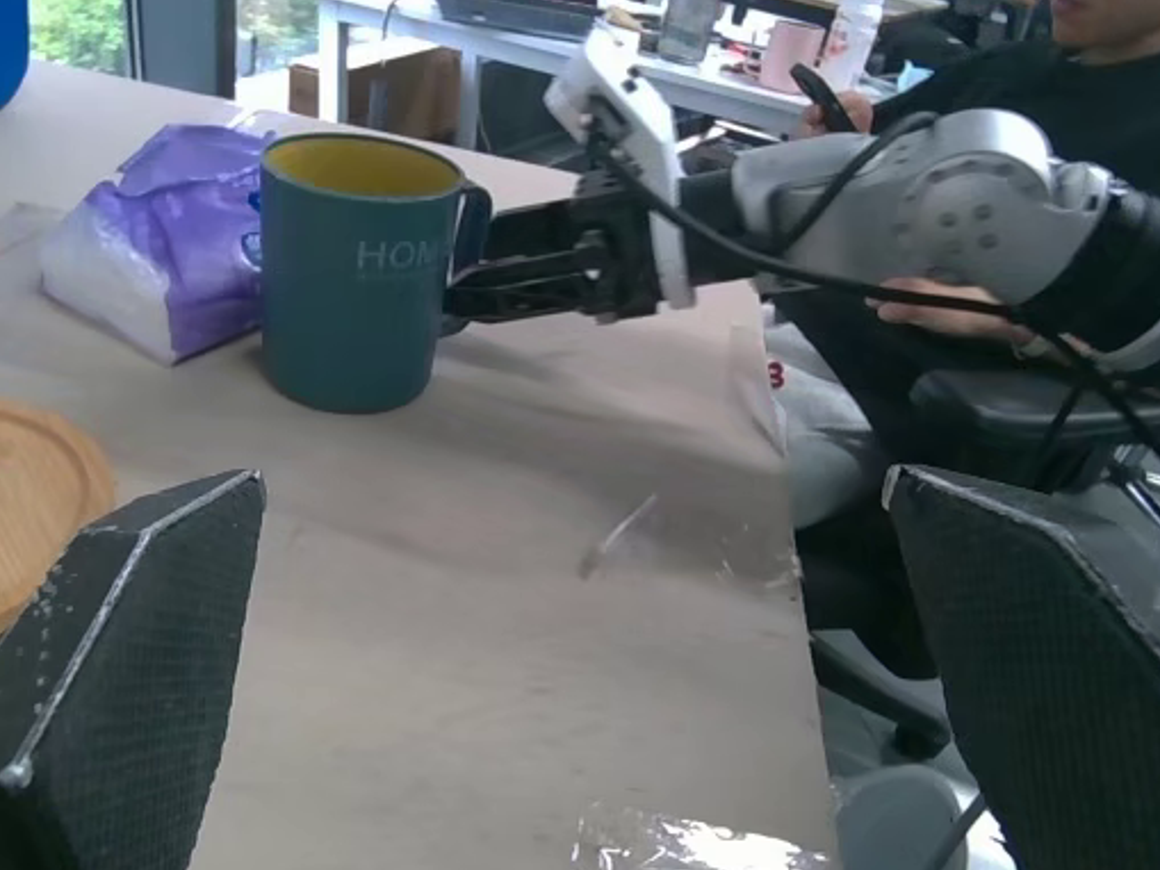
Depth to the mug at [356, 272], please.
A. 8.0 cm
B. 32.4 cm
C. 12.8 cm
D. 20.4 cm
B. 32.4 cm
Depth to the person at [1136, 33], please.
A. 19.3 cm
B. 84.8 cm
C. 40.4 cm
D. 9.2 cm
B. 84.8 cm
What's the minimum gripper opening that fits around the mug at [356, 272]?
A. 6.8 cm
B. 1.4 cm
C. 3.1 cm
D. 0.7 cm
A. 6.8 cm
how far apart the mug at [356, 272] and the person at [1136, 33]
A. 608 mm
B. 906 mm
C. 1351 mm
B. 906 mm
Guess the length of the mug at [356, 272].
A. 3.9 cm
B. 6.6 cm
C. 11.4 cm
C. 11.4 cm
